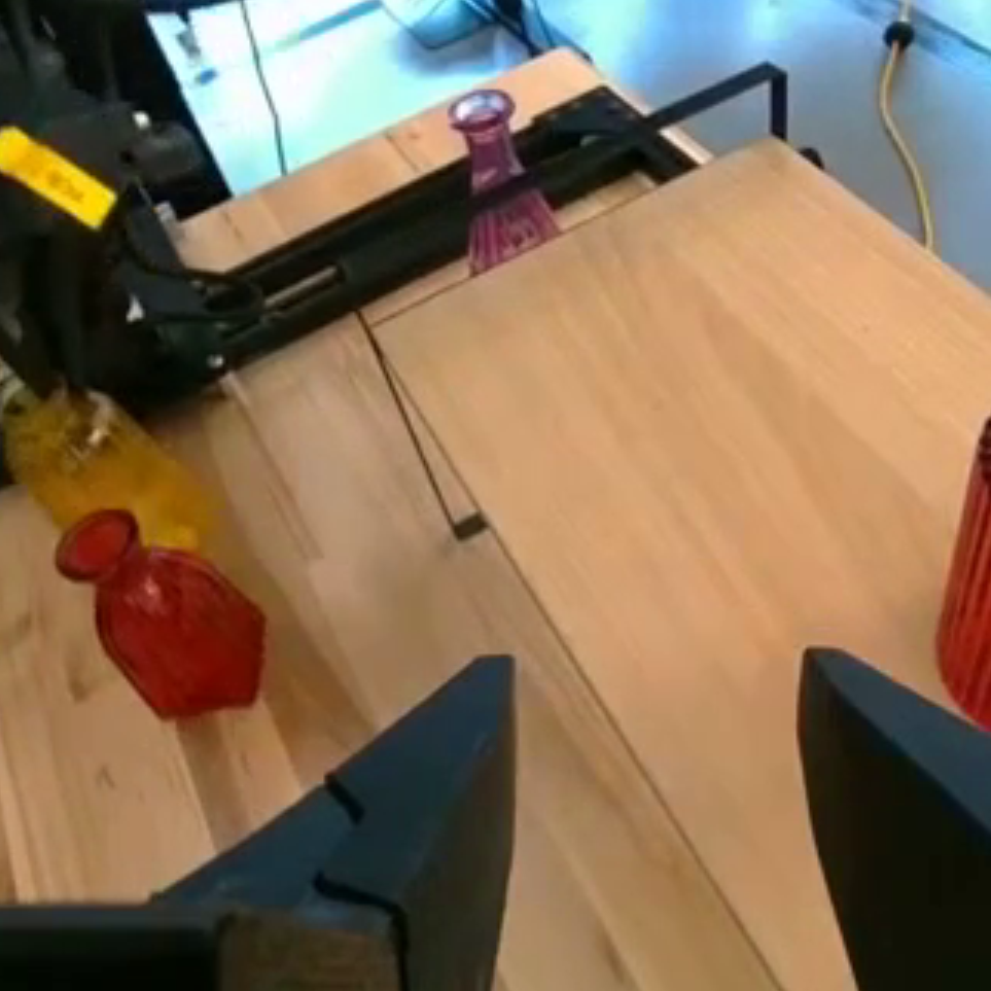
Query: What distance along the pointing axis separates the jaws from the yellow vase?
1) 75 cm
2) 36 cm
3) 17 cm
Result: 2
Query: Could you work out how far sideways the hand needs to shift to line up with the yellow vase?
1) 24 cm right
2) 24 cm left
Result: 2
